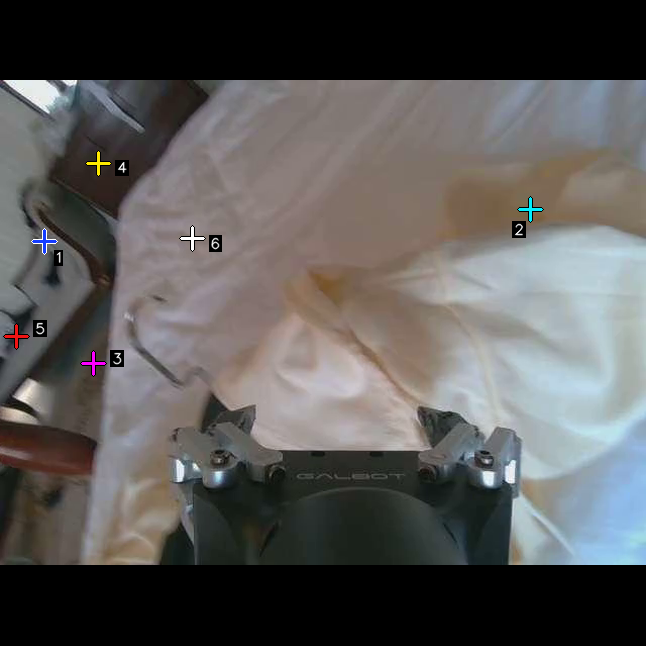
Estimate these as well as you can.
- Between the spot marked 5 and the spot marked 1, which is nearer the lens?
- the spot marked 1
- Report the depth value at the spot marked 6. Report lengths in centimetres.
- 93cm
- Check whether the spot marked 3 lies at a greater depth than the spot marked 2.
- yes
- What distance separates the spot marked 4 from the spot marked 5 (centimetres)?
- 189cm
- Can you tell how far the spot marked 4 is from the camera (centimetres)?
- 279cm
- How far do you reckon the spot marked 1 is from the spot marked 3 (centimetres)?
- 97cm
